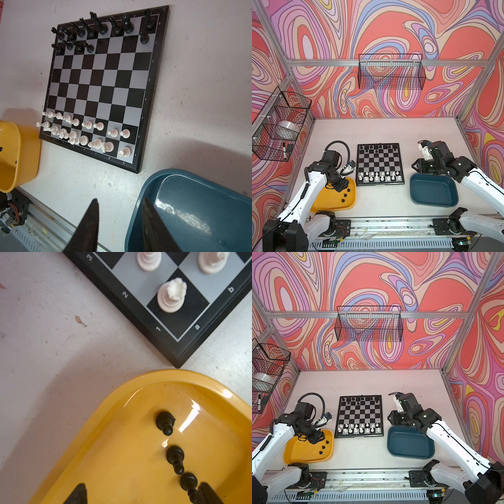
Prompt: Along the viewing direction, how far away is the yellow tray at (116, 425), in cm? A rough figure will do. Just the number.
Response: 17

Prompt: how far the yellow tray at (116, 425) from point (22, 492)
(Unit: cm) A rough figure will do. Just the number.
Response: 11

Prompt: Distance of point (57, 312) from the lens, in cm? A rough figure will do. Just the number.
Response: 16

Prompt: Camera-to-point (211, 255) range, in cm? A rough figure will do. Just the number.
Response: 12

Prompt: Compare the depth of point (22, 492) and point (189, 401); which is closer to the camera?
Response: point (189, 401)

Prompt: Estimate the distance from the camera to point (95, 303). (Unit: cm) A rough figure will do. Just the number.
Response: 16

Prompt: how far is it point (189, 401) to point (95, 303)
(Unit: cm) A rough figure will do. Just the number.
Response: 10

Prompt: How far back from the lens is point (166, 479), in cm? A rough figure will do. Just the number.
Response: 18

